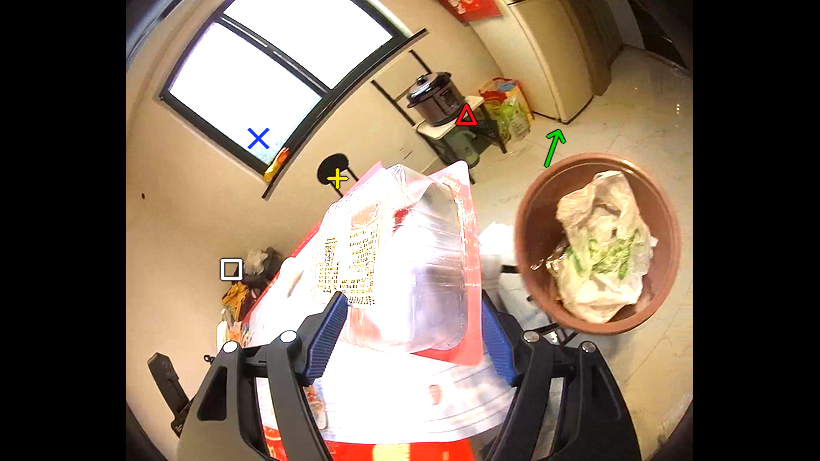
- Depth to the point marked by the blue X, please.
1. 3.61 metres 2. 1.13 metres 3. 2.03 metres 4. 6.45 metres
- 2
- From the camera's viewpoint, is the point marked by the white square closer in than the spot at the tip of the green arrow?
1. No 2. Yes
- 1
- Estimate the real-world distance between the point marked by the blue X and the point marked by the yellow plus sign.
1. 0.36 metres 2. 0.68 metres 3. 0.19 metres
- 2
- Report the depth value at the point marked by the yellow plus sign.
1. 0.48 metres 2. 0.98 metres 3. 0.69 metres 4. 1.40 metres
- 4
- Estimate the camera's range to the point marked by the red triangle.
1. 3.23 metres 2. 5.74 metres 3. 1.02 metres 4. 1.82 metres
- 3
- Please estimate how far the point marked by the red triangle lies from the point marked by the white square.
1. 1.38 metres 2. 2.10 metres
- 2
